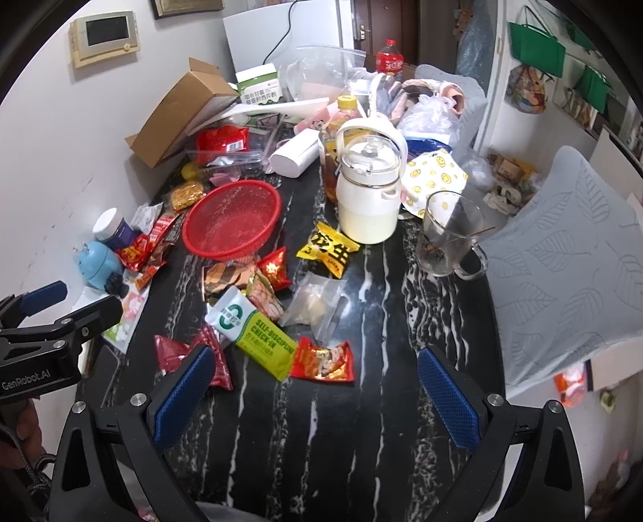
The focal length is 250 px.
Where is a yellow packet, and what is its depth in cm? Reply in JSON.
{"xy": [328, 250], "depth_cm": 36.1}
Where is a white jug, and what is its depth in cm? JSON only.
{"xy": [367, 192], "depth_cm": 30.4}
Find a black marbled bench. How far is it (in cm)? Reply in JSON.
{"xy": [361, 422], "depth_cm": 25.9}
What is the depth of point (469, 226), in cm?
29.2
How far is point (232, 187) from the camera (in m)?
0.442
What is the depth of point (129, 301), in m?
0.377
